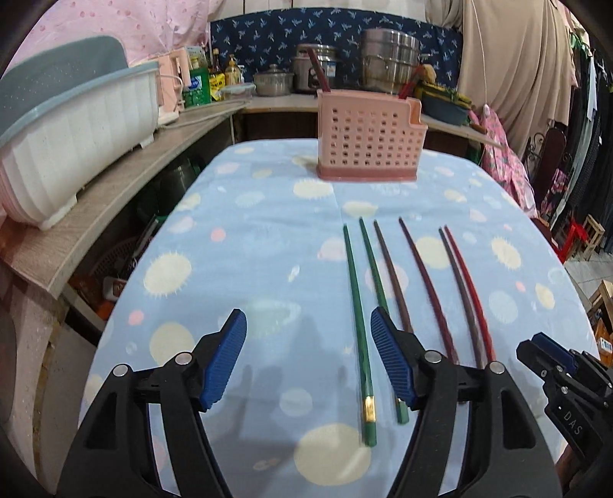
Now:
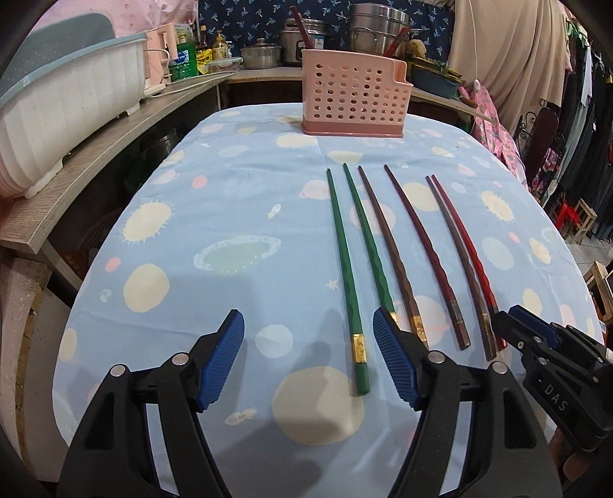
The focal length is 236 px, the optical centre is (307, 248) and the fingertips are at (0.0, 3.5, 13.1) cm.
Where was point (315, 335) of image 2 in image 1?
[331, 397]
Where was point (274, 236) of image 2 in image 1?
[294, 301]
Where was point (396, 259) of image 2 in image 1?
[407, 323]
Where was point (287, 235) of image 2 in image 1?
[306, 300]
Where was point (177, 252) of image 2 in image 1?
[201, 313]
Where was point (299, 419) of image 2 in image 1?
[315, 464]
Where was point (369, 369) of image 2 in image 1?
[377, 425]
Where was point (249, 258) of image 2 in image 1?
[272, 325]
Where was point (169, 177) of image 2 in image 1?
[187, 225]
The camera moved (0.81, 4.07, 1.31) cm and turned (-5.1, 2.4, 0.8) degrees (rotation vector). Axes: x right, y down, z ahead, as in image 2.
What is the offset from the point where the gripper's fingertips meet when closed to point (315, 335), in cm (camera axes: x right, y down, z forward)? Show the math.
In image 1: (331, 397)
Lens distortion: too large to triangulate
Depth ≈ 14.9 cm
Right of the camera ≈ 0.6 cm
Down from the camera ≈ 5.8 cm
From the fingertips = (right, down, depth) - fingertips = (0.6, 5.8, 14.9) - (0.0, 3.5, 13.1) = (0.6, 2.3, 1.8) cm
Is that point where the fingertips would close? no
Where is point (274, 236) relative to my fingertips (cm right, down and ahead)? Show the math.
In image 1: (294, 301)
Lens distortion: small
Without the rotation = (294, 301) rotated by (5.1, -2.4, -0.8) degrees = (285, 280)
Disparity in y = 280 - 236 = 44 px
Pixels from centre = 280 - 248 = 32 px
Depth = (focal length * move down - pixels from centre * move ahead) / disparity = (236 * 4.07 - 32 * 1.31) / 44 = (960.52 - 41.92) / 44 = 918.6 / 44 = 20.9 cm
Right of the camera = (x - centre x) * depth / focal length = (274 - 307) * 20.9 / 236 = -2.9 cm
Down from the camera = (y - centre y) * depth / focal length = (236 - 248) * 20.9 / 236 = -1.1 cm
From the fingertips = (right, down, depth) - fingertips = (-2.9, -1.1, 20.9) - (0.0, 3.5, 13.1) = (-2.9, -4.6, 7.8) cm
Is that point where the fingertips would close? no
